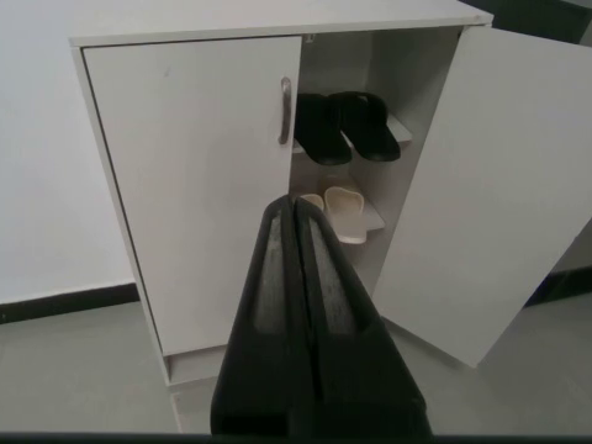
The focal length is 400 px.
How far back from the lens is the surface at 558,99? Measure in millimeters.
Somewhere near 463 mm.
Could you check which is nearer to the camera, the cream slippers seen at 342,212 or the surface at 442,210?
the surface at 442,210
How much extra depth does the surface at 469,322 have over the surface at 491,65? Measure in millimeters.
205 mm more distance.
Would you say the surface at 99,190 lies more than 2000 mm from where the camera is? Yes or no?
no
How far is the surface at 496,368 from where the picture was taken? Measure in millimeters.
Close to 897 mm.
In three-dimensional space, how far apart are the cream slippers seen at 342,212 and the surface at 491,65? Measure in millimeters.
roughly 326 mm
